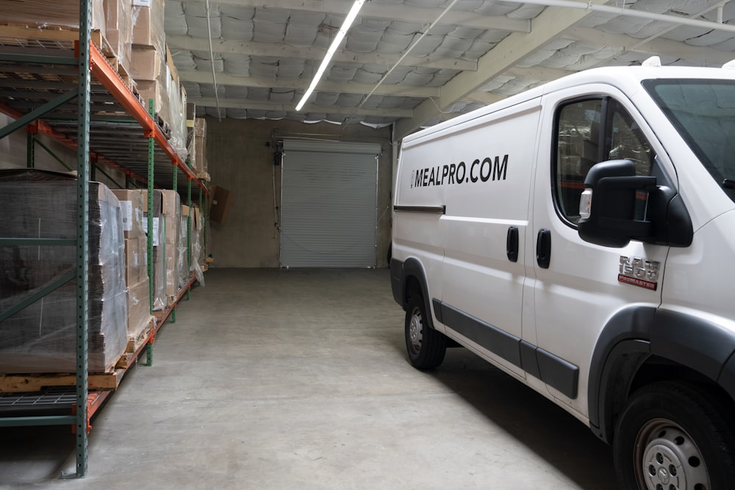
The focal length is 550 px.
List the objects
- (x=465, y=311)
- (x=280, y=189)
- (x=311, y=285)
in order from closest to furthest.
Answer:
(x=465, y=311)
(x=311, y=285)
(x=280, y=189)

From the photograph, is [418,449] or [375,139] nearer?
[418,449]

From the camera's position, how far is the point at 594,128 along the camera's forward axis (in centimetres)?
274

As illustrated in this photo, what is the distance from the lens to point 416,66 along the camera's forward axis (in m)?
9.67

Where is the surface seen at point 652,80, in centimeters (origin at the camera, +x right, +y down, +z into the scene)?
(130, -75, 251)

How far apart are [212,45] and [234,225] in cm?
706

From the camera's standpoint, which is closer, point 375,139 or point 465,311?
point 465,311

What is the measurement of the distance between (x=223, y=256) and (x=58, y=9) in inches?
499

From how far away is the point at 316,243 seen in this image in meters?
15.7

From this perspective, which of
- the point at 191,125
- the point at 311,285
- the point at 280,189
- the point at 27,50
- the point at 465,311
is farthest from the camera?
the point at 280,189

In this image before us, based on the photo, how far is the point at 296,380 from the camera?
15.9 ft

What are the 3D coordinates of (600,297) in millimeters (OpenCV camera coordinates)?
(1078, 242, 2543)

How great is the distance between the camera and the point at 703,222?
6.52 ft

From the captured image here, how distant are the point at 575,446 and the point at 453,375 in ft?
5.49

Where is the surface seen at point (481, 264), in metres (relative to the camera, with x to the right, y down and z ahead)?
(0.78, 0.14, 3.76)

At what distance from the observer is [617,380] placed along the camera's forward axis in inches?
97.9

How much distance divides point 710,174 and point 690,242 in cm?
28

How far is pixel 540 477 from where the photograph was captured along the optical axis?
3.00 meters

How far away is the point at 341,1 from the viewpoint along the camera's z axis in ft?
23.3

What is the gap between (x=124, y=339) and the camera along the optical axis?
3.58m

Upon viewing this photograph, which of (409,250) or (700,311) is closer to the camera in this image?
(700,311)

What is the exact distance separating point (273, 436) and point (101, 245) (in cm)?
158

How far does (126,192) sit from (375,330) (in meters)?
3.79
